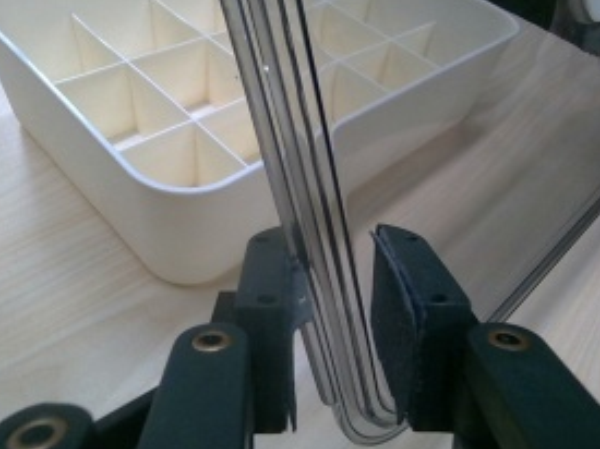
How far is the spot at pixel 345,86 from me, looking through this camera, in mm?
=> 313 mm
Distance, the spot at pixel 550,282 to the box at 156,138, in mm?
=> 239 mm
